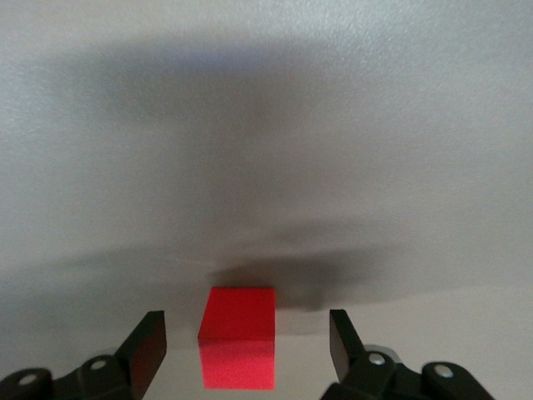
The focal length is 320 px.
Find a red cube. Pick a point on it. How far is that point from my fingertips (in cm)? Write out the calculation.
Where the fingertips would meet: at (247, 318), depth ≈ 16.4 cm
Red cube: at (238, 348), depth ≈ 14.7 cm
Ahead = object depth − fingertip depth = 14.7 − 16.4 = -1.7 cm
Right of the fingertips ≈ -0.3 cm
Down from the fingertips ≈ 0.8 cm
Distance = √(ahead² + right² + down²) = √((-1.7)² + (-0.3)² + 0.8²) = 1.9 cm
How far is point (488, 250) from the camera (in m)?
0.163
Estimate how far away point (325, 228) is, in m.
0.160
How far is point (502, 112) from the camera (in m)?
0.136
